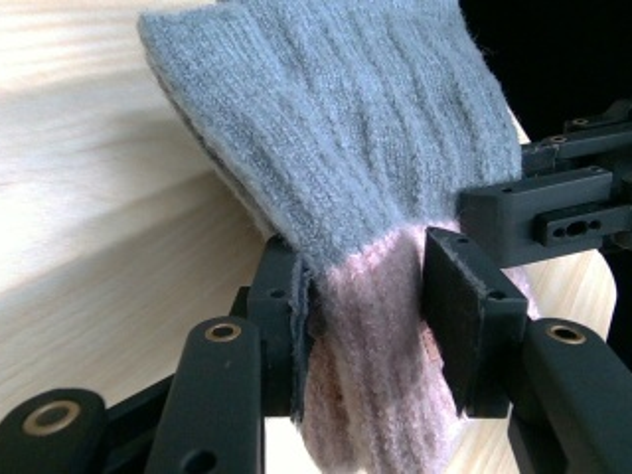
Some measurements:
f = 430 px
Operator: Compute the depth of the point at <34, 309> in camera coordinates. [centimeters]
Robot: 11.9 centimeters
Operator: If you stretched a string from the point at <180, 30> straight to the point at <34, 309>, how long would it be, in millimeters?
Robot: 84 millimeters
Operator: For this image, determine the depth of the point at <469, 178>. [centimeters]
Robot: 11.8 centimeters
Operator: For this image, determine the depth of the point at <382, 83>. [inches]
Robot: 4.6 inches
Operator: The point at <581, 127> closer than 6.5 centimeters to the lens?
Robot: no
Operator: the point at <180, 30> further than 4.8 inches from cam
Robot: no
